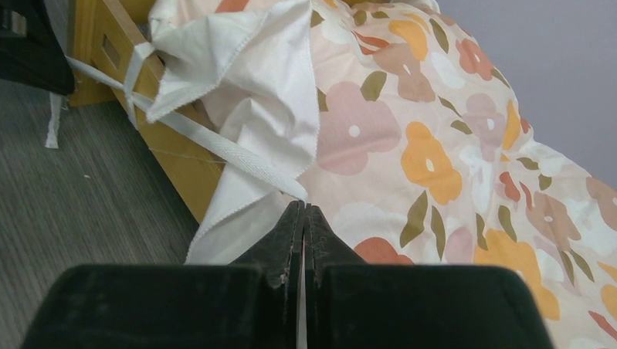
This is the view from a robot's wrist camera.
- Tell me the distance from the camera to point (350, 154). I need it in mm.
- Approximately 201 mm.
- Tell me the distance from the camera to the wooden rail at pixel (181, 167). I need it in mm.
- Approximately 201 mm.
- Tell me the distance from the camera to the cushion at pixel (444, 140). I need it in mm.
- Approximately 248 mm.
